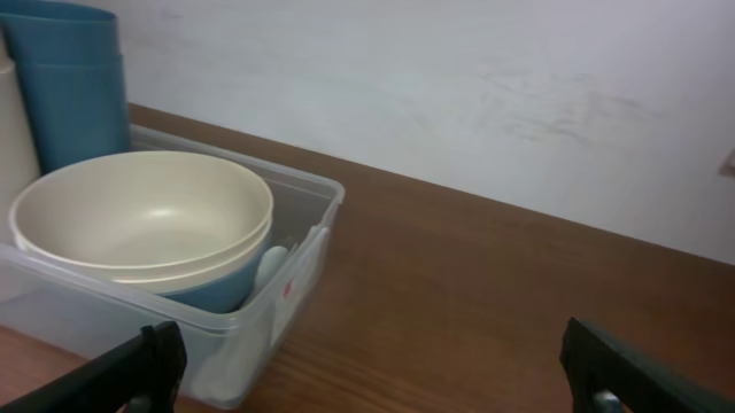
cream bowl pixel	column 138, row 218
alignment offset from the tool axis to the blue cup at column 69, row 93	Left: 22.5 centimetres / up: 3.2 centimetres.
